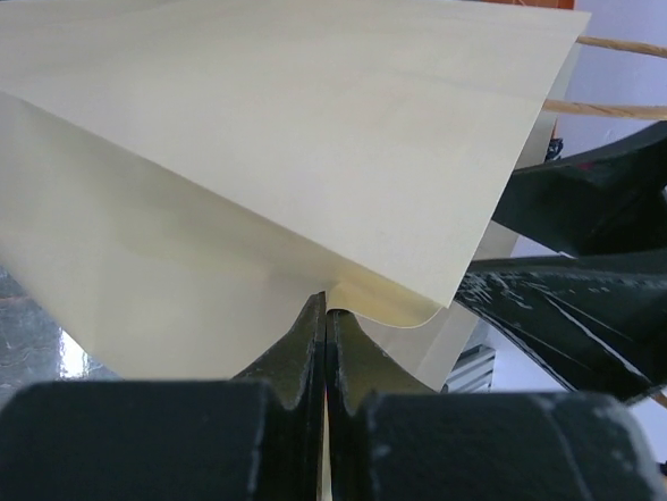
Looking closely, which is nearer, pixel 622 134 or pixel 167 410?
pixel 167 410

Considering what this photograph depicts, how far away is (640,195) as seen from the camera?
206mm

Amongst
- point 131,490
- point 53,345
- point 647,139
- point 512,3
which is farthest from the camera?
point 512,3

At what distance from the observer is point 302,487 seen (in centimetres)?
6.4

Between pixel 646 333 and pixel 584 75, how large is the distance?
2.585 feet

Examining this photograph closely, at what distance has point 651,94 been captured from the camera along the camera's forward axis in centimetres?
72.2

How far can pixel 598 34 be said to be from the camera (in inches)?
30.15

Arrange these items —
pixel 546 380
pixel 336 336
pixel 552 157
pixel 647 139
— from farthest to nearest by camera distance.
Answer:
pixel 546 380 > pixel 552 157 > pixel 647 139 > pixel 336 336

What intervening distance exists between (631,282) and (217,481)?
0.522ft

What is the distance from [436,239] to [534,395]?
3.59 inches

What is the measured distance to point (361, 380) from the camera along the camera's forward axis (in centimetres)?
8.0

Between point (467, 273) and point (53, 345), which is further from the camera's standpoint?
point (53, 345)

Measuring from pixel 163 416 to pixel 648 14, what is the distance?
0.95 m

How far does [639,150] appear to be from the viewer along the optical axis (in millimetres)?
195

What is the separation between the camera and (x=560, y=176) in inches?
8.34

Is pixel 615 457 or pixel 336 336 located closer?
pixel 615 457

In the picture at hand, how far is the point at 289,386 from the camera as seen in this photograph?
0.247 feet

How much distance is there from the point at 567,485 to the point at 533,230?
22.2 centimetres

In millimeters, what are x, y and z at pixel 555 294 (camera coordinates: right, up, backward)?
(80, -16, -161)

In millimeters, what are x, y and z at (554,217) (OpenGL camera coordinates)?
(112, 17, -224)

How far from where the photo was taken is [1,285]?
0.886 ft

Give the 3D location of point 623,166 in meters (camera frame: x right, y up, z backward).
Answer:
(0.132, 0.038, -0.200)

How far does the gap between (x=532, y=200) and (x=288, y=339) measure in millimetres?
169
